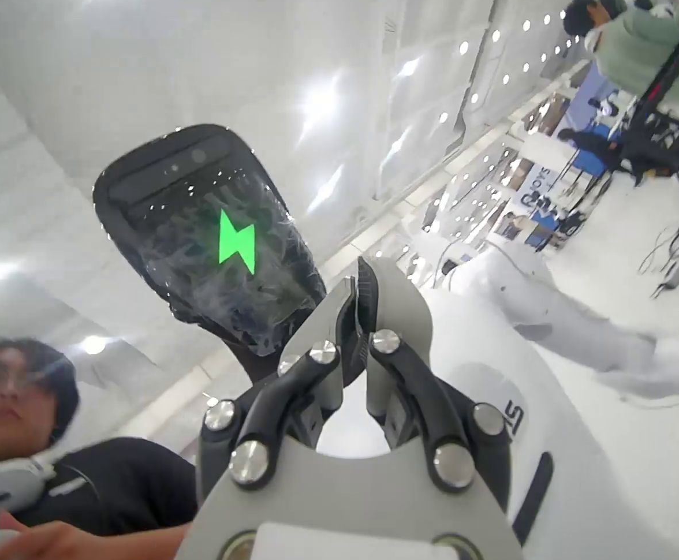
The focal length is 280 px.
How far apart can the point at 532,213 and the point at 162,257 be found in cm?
624.3

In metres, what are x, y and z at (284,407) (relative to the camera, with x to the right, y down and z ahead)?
(-0.014, 0.033, 0.073)

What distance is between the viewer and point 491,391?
196 millimetres

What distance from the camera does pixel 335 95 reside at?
3.36 m

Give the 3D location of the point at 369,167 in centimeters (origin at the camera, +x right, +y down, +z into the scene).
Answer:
(53.9, -184.2, 447.0)

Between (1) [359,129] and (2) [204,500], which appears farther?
(1) [359,129]

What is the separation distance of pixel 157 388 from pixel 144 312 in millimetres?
1153

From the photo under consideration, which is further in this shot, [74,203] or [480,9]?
[480,9]

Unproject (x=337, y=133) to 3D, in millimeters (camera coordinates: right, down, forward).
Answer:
(13, -2021, 3737)

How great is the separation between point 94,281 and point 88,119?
4.702 feet

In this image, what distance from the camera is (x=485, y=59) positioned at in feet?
14.22

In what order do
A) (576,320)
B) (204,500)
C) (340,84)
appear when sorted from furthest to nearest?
(340,84) > (576,320) > (204,500)

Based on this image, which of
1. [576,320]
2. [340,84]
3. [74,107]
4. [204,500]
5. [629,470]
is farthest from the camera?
[340,84]

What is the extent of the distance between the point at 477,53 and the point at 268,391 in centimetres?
593.9

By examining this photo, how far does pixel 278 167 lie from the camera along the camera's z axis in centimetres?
358.0

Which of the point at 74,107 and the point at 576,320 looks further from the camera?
the point at 74,107

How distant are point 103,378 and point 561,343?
163.71 inches

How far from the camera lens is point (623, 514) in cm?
19.2

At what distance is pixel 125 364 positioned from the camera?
3.17m

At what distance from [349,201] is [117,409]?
4306mm

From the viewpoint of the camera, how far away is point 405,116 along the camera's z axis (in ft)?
13.97

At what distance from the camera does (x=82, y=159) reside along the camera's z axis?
2.26m

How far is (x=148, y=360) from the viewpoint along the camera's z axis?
131.10 inches
